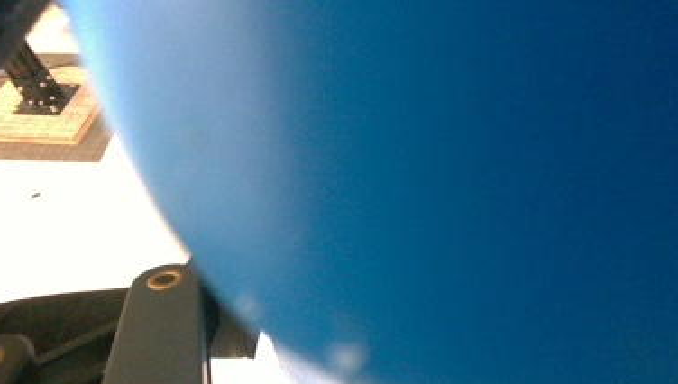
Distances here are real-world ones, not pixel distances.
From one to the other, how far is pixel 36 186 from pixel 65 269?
368 mm

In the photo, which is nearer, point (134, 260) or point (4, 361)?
point (4, 361)

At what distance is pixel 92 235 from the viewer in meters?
1.097

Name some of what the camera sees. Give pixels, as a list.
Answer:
- bottle (451, 179)

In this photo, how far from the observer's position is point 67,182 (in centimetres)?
121.8

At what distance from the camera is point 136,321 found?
6.5cm

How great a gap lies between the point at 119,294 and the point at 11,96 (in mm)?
1531

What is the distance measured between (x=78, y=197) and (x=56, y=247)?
0.181m

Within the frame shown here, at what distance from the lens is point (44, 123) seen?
137.7 centimetres

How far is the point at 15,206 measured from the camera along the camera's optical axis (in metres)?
1.160

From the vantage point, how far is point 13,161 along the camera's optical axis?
1274mm

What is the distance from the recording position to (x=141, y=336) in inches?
2.46

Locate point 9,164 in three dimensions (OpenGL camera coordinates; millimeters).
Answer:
(-1100, 90, -1266)

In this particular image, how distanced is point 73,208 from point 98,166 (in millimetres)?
169

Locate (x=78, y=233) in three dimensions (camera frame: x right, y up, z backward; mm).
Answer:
(-752, -120, -1103)

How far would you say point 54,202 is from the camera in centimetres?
117.0

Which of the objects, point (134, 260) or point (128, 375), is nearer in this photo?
point (128, 375)
